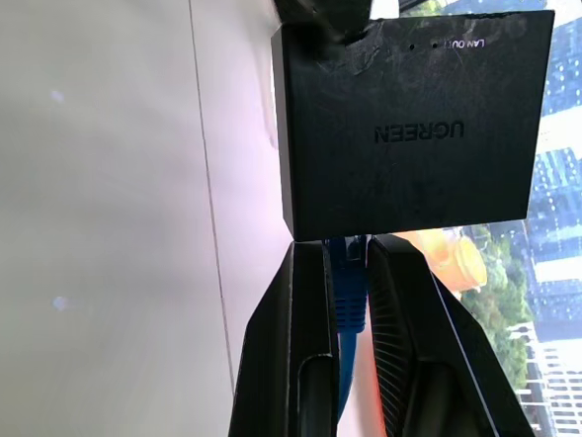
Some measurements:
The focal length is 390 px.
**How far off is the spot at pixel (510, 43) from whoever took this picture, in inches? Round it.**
3 inches

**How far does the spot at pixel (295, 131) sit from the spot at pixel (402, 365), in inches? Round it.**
2 inches

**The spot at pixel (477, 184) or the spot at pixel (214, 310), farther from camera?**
The spot at pixel (214, 310)

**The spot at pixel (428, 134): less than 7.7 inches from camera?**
Yes

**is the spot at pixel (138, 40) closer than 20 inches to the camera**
Yes

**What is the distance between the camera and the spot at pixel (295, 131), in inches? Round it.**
3 inches

